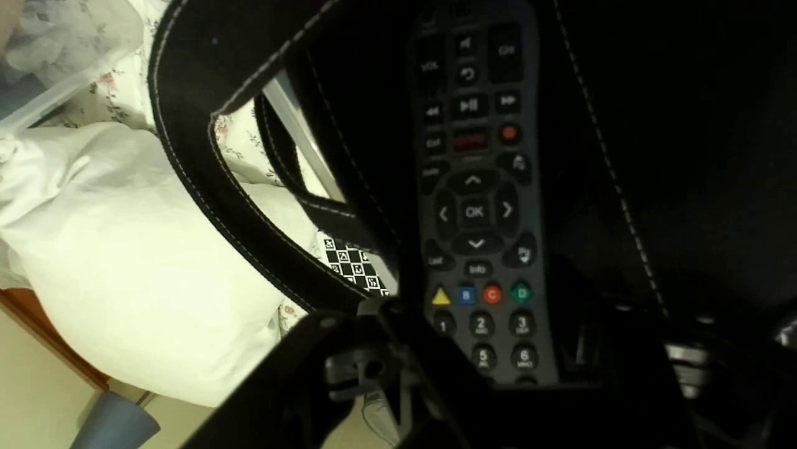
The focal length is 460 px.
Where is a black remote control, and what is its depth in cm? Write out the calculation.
Pixel: (474, 45)
Opposite edges: (419, 197), (540, 190)
Size in the image = √((540 - 419)² + (197 - 190)²) = 121 px
Actual size ≈ 3.8 cm
Distance = focal length · actual size / size in the image = 460 · 3.8 / 121 = 14.4 cm
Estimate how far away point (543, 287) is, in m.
0.144
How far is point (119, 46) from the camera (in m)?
0.578
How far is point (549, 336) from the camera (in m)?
0.143
